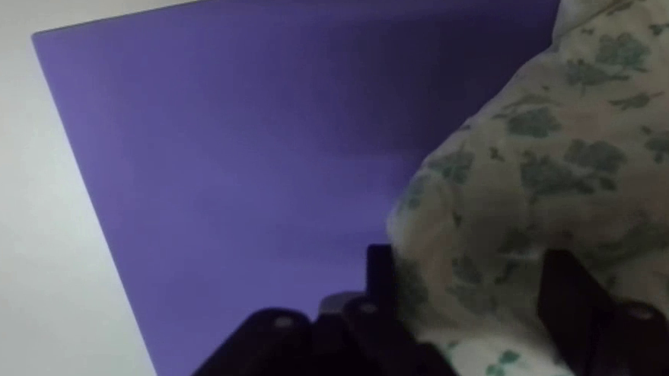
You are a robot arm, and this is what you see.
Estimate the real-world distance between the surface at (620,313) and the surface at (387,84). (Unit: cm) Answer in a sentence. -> It's about 12.0 centimeters.
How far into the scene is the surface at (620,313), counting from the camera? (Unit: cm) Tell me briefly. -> Estimated at 12.0 centimeters.
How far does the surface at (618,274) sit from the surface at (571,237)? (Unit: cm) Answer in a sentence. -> My estimate is 1.6 centimeters.
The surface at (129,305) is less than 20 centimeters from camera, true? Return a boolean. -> False
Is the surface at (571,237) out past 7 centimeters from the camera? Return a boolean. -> True
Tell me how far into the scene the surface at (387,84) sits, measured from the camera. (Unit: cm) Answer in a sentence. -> Its depth is about 21.0 centimeters.
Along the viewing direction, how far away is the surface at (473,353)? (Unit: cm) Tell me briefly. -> Looks like 15.1 centimeters.
